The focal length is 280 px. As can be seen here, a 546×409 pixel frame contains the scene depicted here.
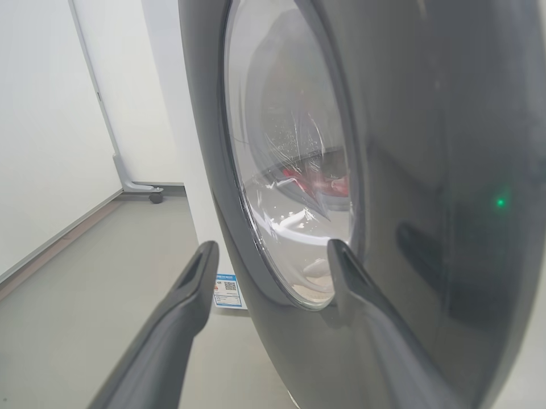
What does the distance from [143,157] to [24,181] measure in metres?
0.399

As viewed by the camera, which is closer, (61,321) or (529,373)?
(529,373)

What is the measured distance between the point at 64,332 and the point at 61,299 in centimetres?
12.1

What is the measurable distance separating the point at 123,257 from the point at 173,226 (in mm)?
201

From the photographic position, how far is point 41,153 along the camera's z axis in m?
0.824

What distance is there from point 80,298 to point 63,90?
0.654m

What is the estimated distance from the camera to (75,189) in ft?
3.121

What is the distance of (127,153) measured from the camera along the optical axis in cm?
110.2

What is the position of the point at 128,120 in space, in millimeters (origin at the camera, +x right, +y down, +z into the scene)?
(-534, -313, 1033)

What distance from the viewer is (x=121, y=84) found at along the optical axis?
972 mm

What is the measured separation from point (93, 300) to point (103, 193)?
508 mm

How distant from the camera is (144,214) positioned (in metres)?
1.092

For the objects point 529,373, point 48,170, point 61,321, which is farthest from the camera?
point 48,170

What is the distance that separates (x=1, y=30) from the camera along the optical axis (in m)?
0.692

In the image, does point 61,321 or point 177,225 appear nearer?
point 61,321

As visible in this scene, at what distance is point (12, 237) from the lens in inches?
30.14

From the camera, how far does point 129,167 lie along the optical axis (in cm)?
113.1

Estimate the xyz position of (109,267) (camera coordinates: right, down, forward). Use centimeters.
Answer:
(-49.0, 18.8, 81.5)

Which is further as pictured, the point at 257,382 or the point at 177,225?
the point at 177,225

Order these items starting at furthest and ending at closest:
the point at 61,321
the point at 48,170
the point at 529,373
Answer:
the point at 48,170 > the point at 61,321 > the point at 529,373

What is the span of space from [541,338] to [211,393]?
2.266ft

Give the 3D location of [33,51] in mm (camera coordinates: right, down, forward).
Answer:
(-688, -442, 774)

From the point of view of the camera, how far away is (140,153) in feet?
3.588
